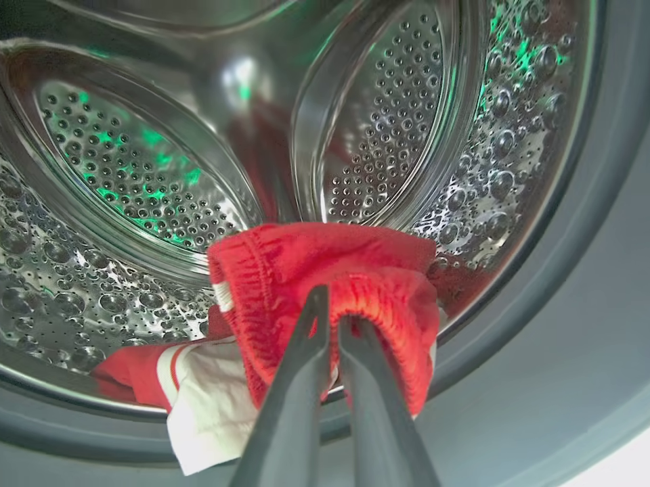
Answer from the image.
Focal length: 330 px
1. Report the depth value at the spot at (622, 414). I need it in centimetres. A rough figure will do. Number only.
9
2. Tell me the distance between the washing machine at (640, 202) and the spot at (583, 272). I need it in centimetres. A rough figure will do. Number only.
3
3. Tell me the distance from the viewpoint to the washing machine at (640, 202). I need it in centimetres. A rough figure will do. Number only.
9
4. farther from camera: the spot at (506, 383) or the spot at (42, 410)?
spot at (42, 410)
